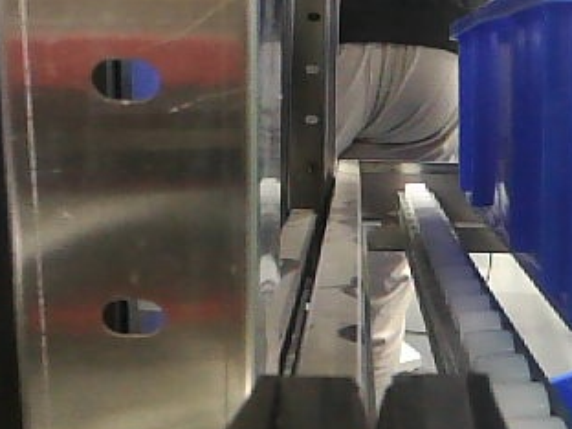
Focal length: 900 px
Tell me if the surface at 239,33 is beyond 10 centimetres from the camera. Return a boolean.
True

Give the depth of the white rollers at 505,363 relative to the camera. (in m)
0.416

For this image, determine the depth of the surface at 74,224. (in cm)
19.1

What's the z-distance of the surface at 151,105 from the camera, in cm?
18.3

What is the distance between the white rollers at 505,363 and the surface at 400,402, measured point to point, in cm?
33.1

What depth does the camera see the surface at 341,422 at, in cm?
10.1

